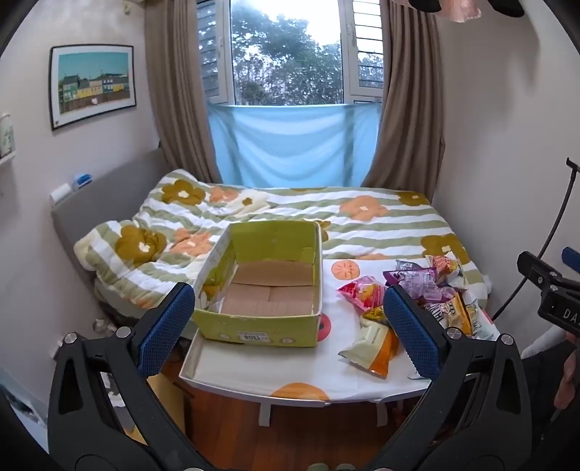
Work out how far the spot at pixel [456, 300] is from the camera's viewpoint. It's about 15.8 inches away.
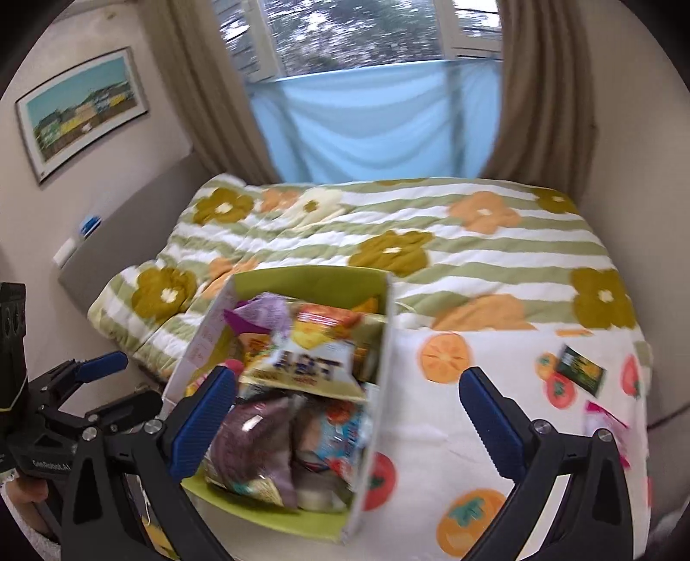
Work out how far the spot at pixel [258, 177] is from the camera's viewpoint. It's about 54.1 inches away.
